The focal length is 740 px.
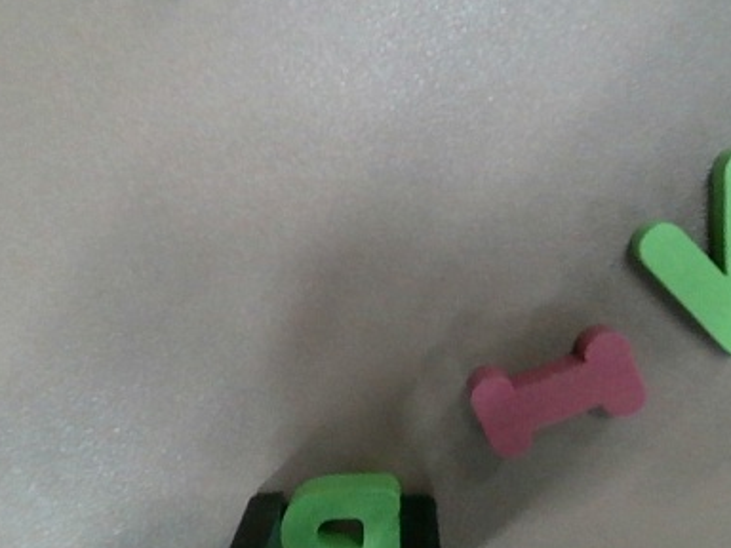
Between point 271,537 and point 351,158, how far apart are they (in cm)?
7.6

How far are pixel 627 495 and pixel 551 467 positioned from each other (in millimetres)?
17

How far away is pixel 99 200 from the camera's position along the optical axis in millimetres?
150

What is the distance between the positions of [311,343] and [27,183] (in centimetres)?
6.6

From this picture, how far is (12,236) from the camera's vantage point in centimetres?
15.3

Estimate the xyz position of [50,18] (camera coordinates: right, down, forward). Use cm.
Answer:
(-6.1, -5.0, 14.4)

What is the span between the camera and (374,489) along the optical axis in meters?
0.15

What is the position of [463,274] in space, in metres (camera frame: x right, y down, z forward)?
(0.020, 0.000, 0.147)

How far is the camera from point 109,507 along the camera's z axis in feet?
0.53

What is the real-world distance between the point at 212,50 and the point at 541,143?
0.07 m

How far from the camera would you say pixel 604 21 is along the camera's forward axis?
0.444 feet

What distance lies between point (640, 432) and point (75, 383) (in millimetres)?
119

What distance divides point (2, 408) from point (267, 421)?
5.7 centimetres

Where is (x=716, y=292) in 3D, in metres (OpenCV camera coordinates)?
(0.066, 0.003, 0.136)

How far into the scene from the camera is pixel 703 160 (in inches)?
5.46

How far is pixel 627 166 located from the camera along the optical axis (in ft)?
0.46

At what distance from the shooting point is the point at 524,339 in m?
0.15

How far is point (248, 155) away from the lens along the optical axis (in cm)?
14.6
